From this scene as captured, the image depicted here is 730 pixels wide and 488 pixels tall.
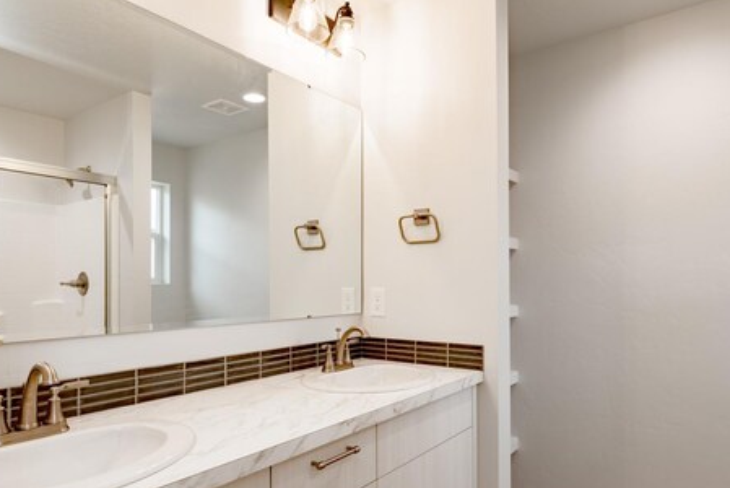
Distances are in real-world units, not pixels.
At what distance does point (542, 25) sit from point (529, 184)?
72 centimetres

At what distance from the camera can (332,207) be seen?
2.08m

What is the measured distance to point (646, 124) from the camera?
7.28ft

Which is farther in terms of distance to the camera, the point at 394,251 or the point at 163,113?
the point at 394,251

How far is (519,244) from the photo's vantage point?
252 centimetres

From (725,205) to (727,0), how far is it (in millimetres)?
837

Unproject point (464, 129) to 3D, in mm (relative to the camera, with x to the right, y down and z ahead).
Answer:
(373, -426, 1889)

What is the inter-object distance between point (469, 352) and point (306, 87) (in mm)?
1206

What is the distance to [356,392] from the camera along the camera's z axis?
148cm

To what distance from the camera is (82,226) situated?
1.30 meters

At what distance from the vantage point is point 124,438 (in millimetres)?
1109

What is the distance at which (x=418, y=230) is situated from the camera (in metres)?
2.00

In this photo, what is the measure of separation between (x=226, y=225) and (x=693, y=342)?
1.95m

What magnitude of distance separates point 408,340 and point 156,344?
979 millimetres

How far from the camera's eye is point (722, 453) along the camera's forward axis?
6.43ft

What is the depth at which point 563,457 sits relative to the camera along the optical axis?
2.32m

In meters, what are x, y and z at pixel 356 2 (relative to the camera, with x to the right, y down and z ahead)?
(-0.03, -1.01, 2.17)

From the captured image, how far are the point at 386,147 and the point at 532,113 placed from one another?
91cm

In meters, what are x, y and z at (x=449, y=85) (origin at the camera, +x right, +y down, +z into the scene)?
(0.33, -0.60, 1.95)

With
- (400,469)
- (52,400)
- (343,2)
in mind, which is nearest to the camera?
(52,400)

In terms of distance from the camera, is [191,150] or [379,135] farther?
[379,135]

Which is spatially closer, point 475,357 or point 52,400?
point 52,400

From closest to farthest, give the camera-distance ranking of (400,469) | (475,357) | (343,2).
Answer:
1. (400,469)
2. (475,357)
3. (343,2)
